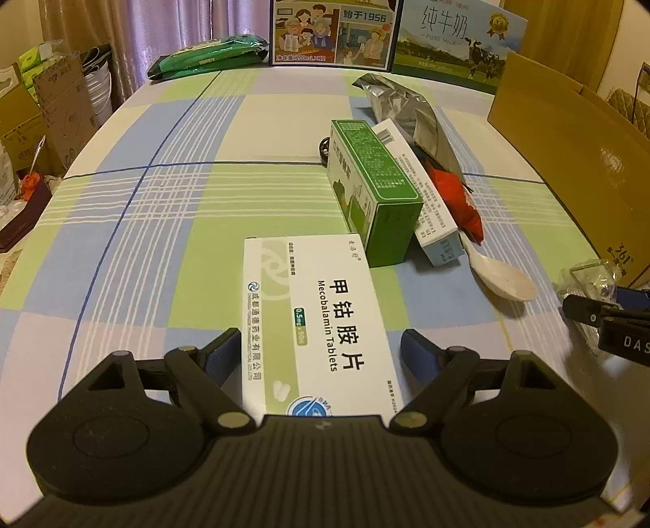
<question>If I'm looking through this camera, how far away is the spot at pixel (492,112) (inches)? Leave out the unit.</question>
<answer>15.1</answer>
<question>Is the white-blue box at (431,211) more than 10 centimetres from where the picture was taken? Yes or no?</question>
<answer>Yes</answer>
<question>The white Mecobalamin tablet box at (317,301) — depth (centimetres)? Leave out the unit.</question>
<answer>15.4</answer>
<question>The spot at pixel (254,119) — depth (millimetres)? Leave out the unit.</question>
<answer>327</answer>
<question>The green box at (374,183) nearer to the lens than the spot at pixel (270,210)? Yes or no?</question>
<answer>Yes</answer>
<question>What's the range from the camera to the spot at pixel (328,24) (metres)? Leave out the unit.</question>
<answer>0.408</answer>
